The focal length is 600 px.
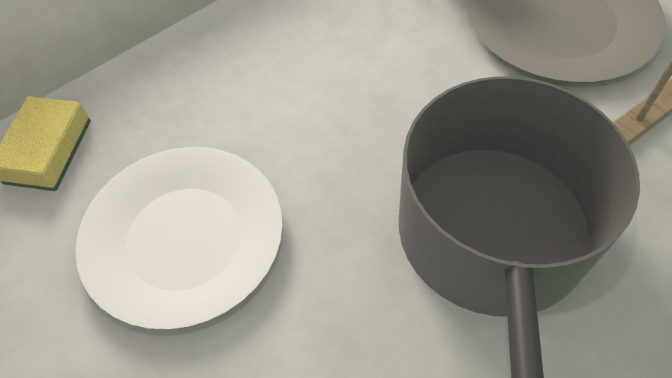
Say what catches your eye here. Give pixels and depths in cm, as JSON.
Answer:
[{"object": "sponge", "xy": [42, 142], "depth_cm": 64.4}, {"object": "plate", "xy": [178, 238], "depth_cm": 61.1}, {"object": "pot", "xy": [513, 199], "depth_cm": 62.5}]

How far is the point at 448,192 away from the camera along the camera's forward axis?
0.63 m

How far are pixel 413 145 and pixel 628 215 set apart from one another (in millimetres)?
195

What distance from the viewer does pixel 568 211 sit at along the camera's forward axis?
0.62m

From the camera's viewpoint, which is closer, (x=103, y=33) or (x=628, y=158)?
(x=628, y=158)

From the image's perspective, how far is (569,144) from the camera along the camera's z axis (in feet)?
1.95

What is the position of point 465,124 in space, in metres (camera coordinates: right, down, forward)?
(0.134, -0.067, 0.617)

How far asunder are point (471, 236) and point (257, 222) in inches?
8.56

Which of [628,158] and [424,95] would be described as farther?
[424,95]

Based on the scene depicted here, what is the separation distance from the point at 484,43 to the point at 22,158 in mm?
543

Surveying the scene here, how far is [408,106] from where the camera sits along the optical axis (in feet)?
2.30

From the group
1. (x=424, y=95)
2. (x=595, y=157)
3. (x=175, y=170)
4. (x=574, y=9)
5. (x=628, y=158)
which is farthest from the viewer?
(x=574, y=9)

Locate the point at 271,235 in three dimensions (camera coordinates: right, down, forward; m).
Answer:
(-0.064, 0.046, 0.595)

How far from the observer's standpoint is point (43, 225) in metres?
0.63

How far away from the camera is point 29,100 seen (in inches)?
26.64

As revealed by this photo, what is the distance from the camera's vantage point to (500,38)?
741 millimetres

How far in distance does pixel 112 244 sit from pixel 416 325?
31.3cm

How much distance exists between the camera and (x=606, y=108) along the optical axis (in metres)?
0.69
